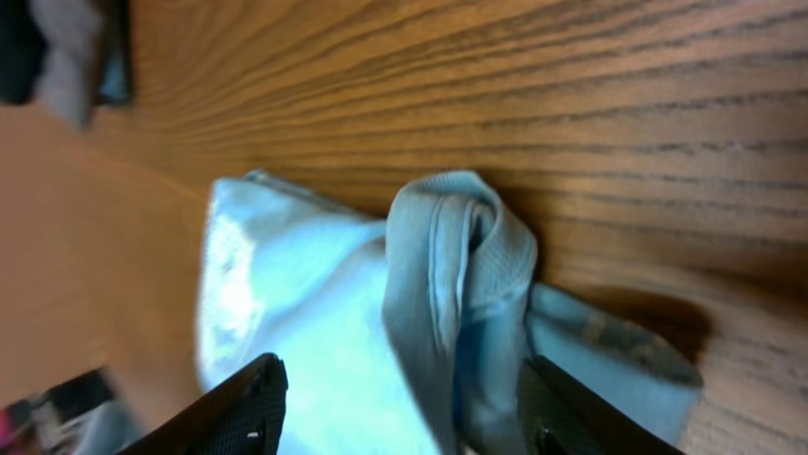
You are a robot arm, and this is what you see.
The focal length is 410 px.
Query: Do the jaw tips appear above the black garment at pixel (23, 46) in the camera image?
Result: No.
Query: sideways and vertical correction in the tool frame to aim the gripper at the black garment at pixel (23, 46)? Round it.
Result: Left: 12 inches; up: 3 inches.
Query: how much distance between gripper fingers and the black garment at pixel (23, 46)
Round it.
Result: About 16 inches.
